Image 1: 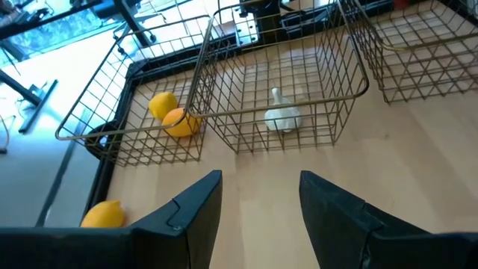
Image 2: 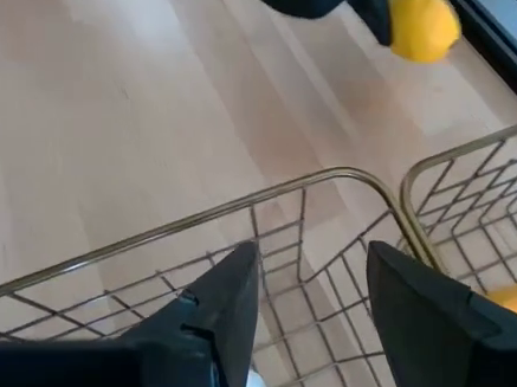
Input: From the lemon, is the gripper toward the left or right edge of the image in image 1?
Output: right
